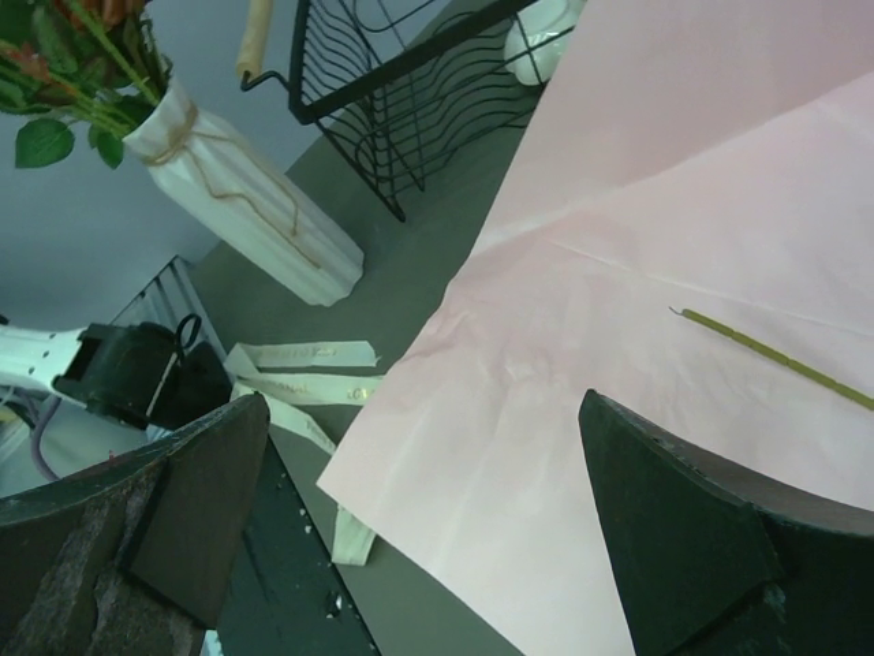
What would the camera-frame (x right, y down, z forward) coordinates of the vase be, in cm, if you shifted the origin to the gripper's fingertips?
(-17.7, -15.0, 26.0)
